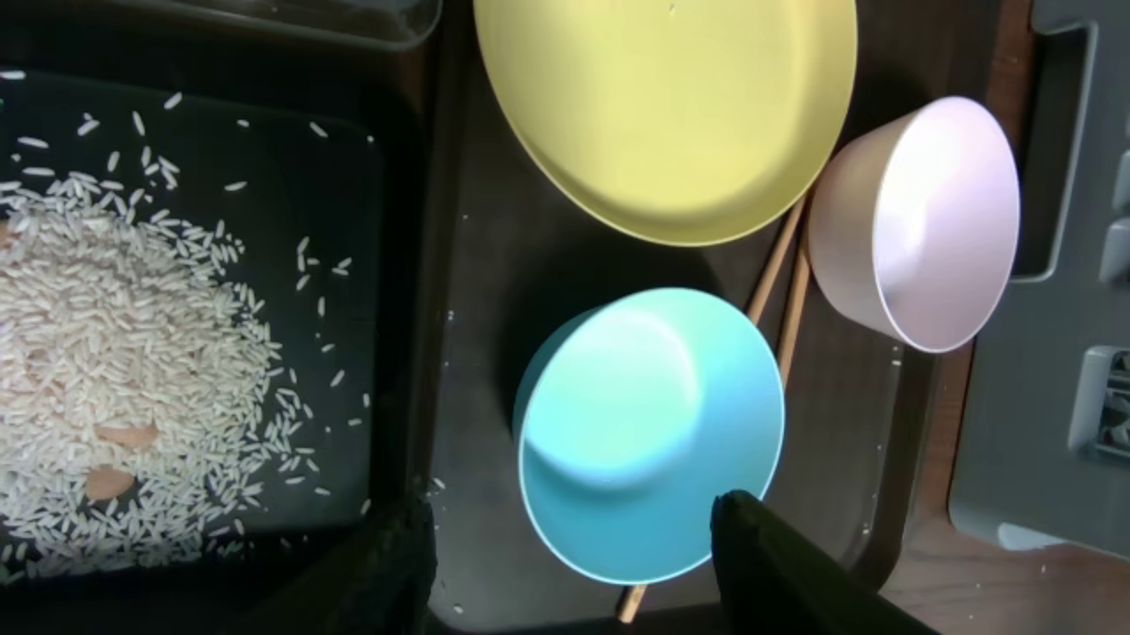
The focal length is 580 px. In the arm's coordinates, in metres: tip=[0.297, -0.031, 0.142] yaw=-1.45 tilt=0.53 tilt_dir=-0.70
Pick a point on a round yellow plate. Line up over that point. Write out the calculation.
Round yellow plate: at (673, 97)
Where the gripper would land: (422, 367)
Error right in the image ≈ 0.113 m
Error up in the image ≈ 0.116 m
Image right, in the arm's axes = (cos(yaw), sin(yaw)) = (cos(-1.45), sin(-1.45)) = (0.121, -0.993)
Image up, in the arm's axes = (-sin(yaw), cos(yaw)) = (0.993, 0.121)
Move = error right × image right + error up × image up = 0.113 × (0.121, -0.993) + 0.116 × (0.993, 0.121) = (0.129, -0.098) m
Target = tip + move = (0.297, -0.031) + (0.129, -0.098) = (0.426, -0.129) m
Length of the move = √(0.129² + (-0.098)²) = 0.162 m
Lined up to begin with (within 0.02 m)? 0.162 ≥ 0.02, so no
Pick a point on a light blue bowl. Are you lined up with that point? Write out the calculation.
Light blue bowl: at (648, 413)
Where the gripper would land: (422, 367)
Error right in the image ≈ 0.102 m
Error up in the image ≈ -0.029 m
Image right, in the arm's axes = (cos(yaw), sin(yaw)) = (cos(-1.45), sin(-1.45)) = (0.121, -0.993)
Image up, in the arm's axes = (-sin(yaw), cos(yaw)) = (0.993, 0.121)
Move = error right × image right + error up × image up = 0.102 × (0.121, -0.993) + (-0.029) × (0.993, 0.121) = (-0.016, -0.105) m
Target = tip + move = (0.297, -0.031) + (-0.016, -0.105) = (0.281, -0.136) m
Length of the move = √((-0.016)² + (-0.105)²) = 0.106 m
Lined up (within 0.02 m)? 0.106 ≥ 0.02, so no
